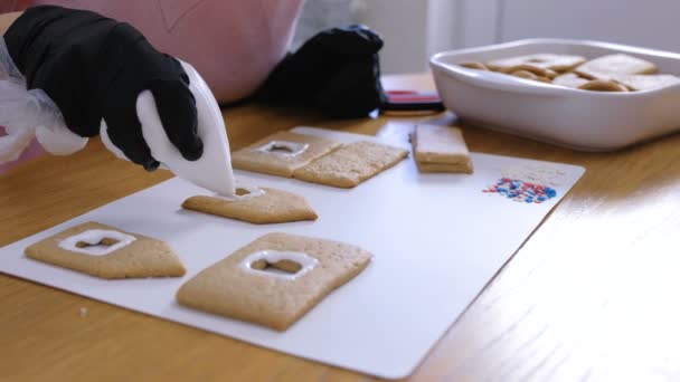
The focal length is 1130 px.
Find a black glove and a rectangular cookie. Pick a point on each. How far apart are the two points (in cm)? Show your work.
Black glove: at (103, 77), depth ≈ 77.7 cm
Rectangular cookie: at (273, 279), depth ≈ 71.3 cm
Offset across the image ≈ 18.1 cm
Depth offset = 77.7 − 71.3 = 6.4 cm
Straight-line distance = √(offset across the image² + depth offset²) = √(18.1² + 6.4²) = 19.2 cm
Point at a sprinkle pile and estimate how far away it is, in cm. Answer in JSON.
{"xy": [521, 190], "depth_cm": 90.7}
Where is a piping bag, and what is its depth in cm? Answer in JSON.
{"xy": [207, 131], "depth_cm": 77.3}
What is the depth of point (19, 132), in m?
0.816
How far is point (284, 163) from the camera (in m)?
0.949
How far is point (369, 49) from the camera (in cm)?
111.6
